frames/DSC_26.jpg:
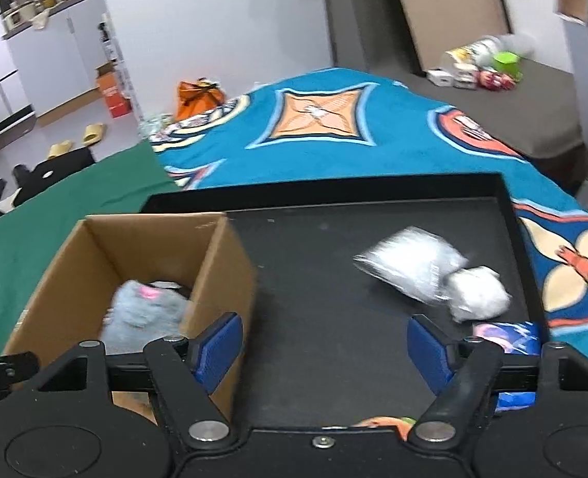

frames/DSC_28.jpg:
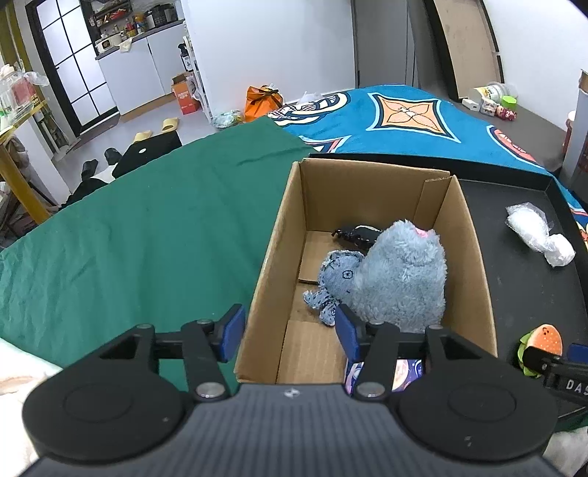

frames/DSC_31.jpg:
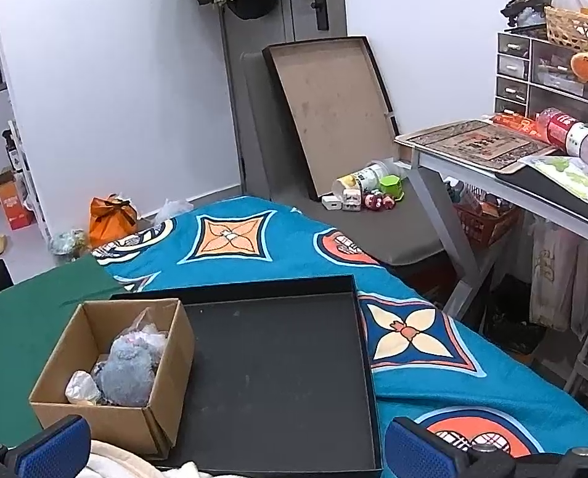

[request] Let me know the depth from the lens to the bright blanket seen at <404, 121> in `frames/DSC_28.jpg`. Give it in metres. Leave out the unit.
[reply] 0.447
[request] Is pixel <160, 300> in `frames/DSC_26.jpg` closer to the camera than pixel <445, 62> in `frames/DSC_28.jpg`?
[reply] yes
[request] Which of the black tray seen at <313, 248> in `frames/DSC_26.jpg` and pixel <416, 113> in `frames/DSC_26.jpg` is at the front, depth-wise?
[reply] black tray seen at <313, 248> in `frames/DSC_26.jpg`
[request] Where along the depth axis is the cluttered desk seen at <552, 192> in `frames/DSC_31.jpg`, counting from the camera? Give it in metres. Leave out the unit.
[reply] 0.497
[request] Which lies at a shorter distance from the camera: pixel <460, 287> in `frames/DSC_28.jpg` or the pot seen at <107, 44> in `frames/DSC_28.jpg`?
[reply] pixel <460, 287> in `frames/DSC_28.jpg`
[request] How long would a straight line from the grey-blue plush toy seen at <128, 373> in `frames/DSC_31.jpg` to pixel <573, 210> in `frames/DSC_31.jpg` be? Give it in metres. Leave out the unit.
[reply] 0.543
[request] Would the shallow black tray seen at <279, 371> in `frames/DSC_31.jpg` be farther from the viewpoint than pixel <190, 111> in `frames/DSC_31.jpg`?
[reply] no
